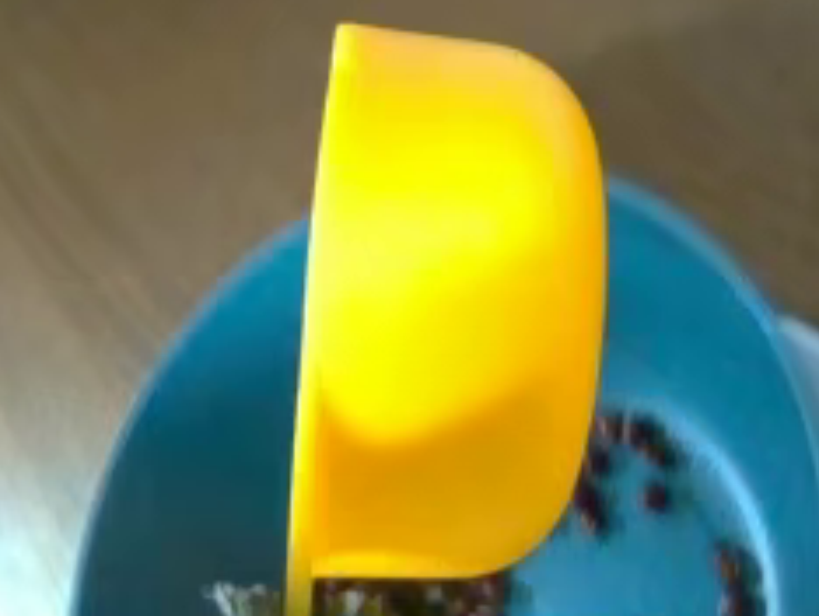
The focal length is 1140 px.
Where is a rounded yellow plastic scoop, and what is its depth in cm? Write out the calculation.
Location: (456, 257)
Opposite edges: (434, 575), (473, 45)
Apparent size = √((473 − 434)² + (575 − 45)²) = 531 px
True size ≈ 5.4 cm
Distance from the camera = focal length × true size ÷ apparent size = 1140 × 5.4 ÷ 531 = 11.6 cm
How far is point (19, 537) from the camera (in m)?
0.43
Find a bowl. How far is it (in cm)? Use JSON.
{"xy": [194, 498], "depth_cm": 27.9}
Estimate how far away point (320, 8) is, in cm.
48.1
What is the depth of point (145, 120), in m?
0.52
